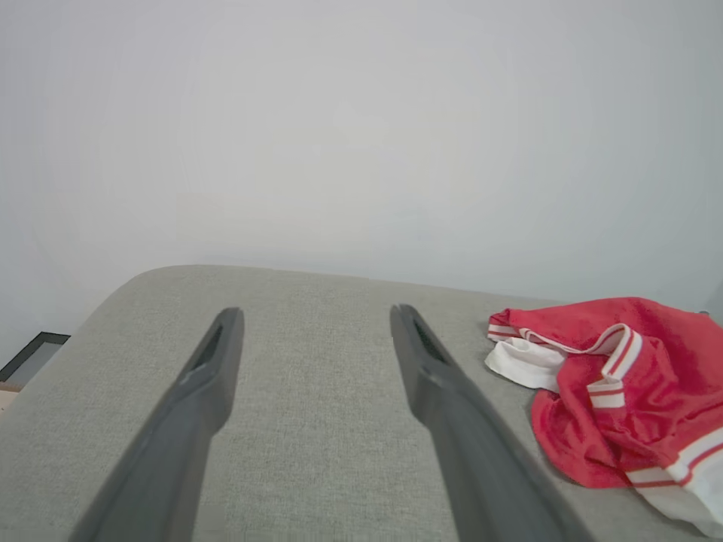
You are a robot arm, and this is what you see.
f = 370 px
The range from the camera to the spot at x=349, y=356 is 35.9 cm.
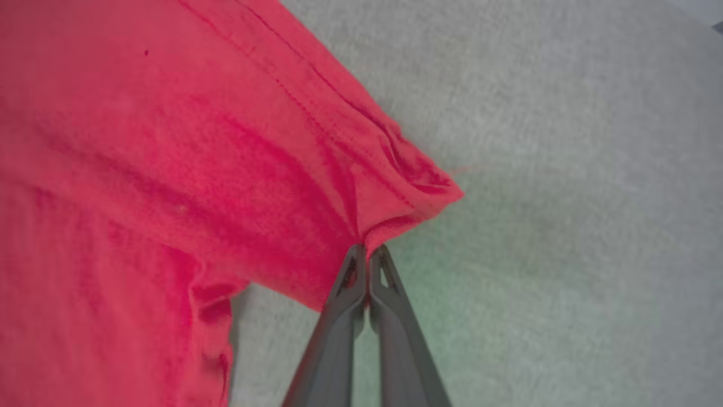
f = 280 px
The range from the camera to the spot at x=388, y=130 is 12.1 cm.
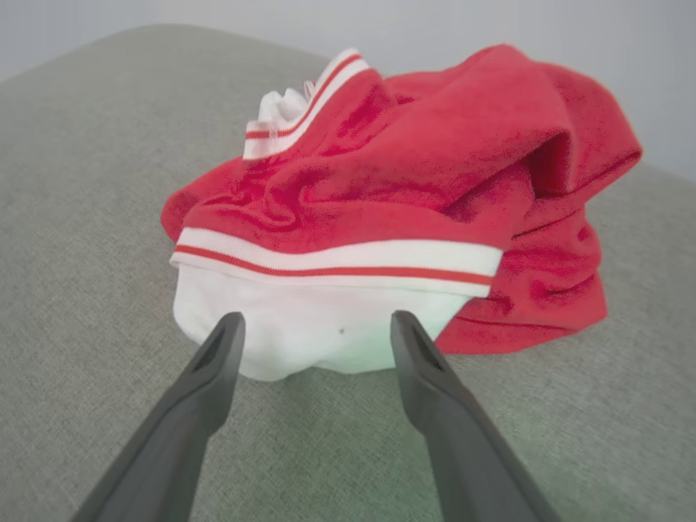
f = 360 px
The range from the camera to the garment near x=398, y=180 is 13.1 cm.
